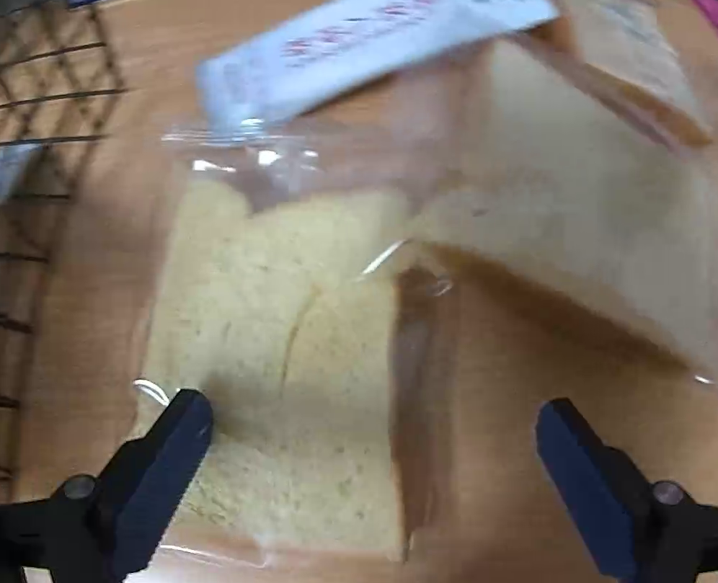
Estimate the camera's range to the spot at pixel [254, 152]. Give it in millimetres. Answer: about 157 mm
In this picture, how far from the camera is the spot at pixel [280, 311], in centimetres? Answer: about 12.1 cm
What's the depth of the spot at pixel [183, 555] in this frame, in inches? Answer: about 4.7 in
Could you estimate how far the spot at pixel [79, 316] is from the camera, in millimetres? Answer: about 142 mm
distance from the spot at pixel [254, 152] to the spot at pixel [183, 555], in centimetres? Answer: about 14.6 cm
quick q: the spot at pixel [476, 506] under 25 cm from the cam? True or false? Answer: true
